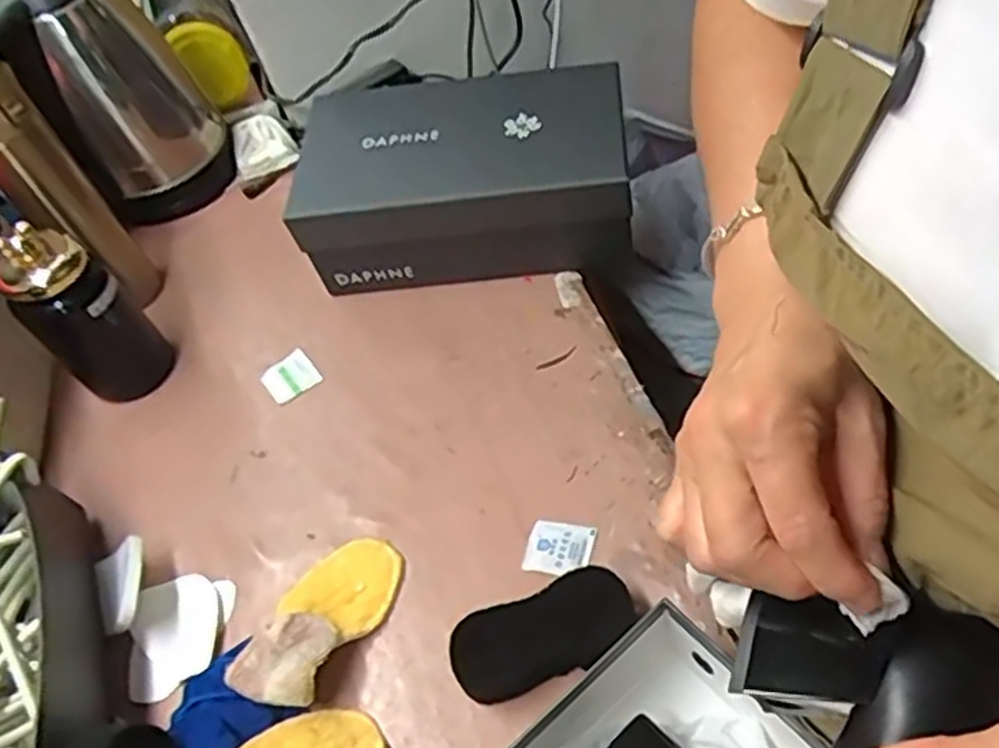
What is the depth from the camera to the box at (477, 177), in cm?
79.3
